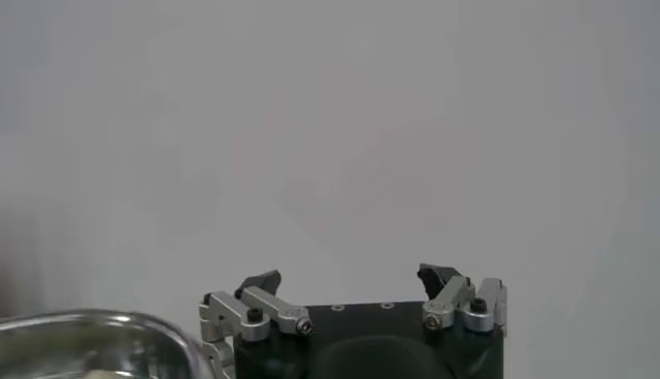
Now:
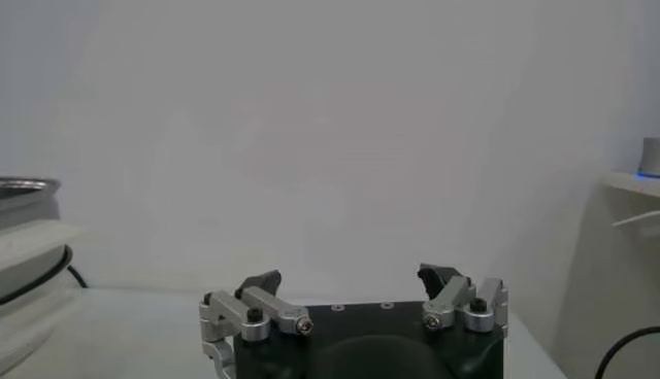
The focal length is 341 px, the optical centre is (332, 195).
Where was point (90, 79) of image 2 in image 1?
[247, 194]
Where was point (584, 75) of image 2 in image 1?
out of view
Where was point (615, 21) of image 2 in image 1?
out of view
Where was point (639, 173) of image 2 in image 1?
out of view
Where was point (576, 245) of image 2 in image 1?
out of view
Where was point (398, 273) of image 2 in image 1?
out of view
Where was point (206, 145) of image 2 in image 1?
[349, 285]
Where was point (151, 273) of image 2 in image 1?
out of view
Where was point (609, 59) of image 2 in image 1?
out of view
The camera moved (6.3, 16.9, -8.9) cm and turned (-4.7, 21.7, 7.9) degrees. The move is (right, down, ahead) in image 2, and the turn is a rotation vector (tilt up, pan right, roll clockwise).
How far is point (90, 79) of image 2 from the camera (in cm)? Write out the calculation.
In image 1: (247, 194)
Lens distortion: small
Without the rotation = (247, 194) rotated by (4.7, -21.7, -7.9) degrees = (86, 187)
Shift in y = 187 - 79 = 108 px
Pixels from centre = 187 - 195 = -8 px
Depth = (focal length · move down - pixels from centre · move ahead) / shift = (341 · 16.9 - (-8) · (-8.9)) / 108 = (5762.9 - 71.2) / 108 = 5691.7 / 108 = 52.7 cm
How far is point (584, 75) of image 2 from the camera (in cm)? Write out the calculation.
In image 1: out of view, so can't triangulate
Depth by eye ≈ 45.6 cm
